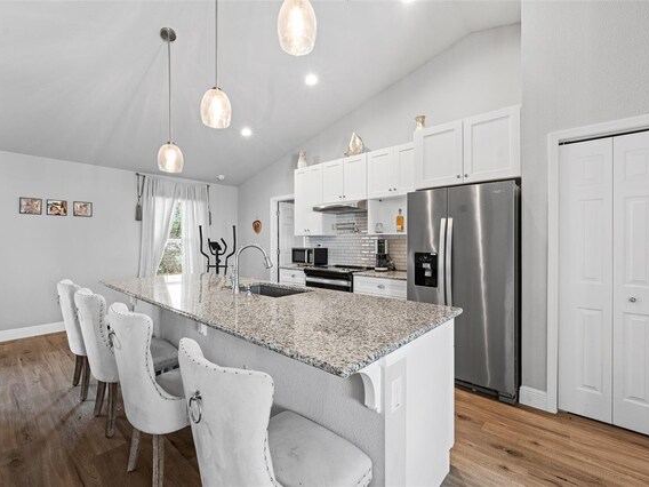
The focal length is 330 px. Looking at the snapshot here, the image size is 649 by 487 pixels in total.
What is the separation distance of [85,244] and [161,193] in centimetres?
137

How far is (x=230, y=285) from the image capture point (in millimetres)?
2655

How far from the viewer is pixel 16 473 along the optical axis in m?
1.88

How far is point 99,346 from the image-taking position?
6.68 ft

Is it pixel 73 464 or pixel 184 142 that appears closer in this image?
pixel 73 464

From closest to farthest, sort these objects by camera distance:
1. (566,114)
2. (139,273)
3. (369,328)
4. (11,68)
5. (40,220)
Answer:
(369,328) < (566,114) < (11,68) < (40,220) < (139,273)

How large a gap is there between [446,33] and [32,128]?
4903mm

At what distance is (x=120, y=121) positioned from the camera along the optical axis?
13.4ft

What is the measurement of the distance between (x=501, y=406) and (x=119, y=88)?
15.5ft

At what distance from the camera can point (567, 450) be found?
6.63 feet

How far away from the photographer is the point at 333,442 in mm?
1212

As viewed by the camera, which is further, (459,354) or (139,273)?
(139,273)

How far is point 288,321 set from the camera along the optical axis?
147cm

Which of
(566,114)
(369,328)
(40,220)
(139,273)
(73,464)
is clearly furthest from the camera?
(139,273)

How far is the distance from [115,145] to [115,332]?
3.95 meters

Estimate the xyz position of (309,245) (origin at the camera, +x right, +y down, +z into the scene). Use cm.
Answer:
(-26, 3, 552)

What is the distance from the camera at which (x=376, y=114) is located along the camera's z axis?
4551 mm

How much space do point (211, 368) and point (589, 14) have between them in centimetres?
333

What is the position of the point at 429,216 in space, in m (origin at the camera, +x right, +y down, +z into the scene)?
(0.97, -0.25, 3.06)

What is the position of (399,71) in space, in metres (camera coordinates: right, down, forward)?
(0.94, -2.16, 4.16)

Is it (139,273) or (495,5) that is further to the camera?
(139,273)

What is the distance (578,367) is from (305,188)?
3690 mm

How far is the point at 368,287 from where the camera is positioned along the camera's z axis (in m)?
3.81
